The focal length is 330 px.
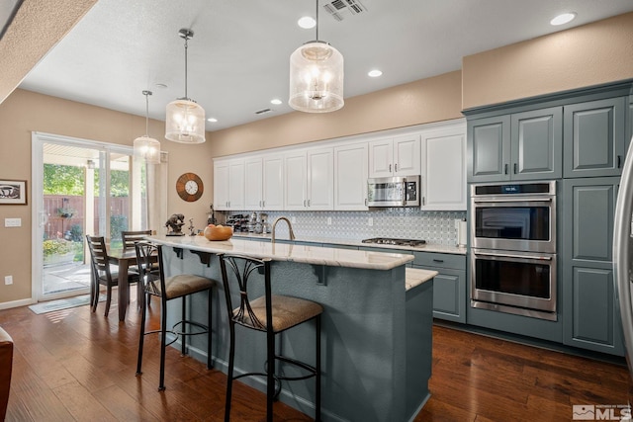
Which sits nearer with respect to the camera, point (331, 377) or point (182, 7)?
point (331, 377)

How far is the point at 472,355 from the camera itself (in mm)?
2982

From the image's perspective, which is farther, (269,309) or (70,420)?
(70,420)

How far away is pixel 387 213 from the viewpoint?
4.67 metres

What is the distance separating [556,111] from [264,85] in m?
3.29

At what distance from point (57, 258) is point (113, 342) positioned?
2592 millimetres

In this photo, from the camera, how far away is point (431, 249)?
371 centimetres

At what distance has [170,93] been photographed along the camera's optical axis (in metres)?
4.53

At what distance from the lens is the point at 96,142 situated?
511cm

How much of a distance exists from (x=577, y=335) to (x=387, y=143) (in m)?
2.86

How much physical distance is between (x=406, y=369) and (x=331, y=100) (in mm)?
1812

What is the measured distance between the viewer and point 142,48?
10.8ft

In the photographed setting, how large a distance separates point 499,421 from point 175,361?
2.53 meters

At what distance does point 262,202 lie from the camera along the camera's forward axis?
588cm

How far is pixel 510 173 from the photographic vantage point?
3.23 metres

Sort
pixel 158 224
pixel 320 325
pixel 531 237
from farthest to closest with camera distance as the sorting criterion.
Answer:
pixel 158 224 → pixel 531 237 → pixel 320 325

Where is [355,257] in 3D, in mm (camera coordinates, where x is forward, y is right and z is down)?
(1877, 225, 268)

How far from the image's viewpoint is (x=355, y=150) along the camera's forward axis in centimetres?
470

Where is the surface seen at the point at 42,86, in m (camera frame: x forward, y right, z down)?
(4.30, -3.63, -1.65)

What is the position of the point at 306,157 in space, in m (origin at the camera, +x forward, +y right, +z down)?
(5.27, -0.17, -0.86)

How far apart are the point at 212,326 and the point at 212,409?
0.69 meters

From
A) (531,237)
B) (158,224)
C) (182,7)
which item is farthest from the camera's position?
(158,224)
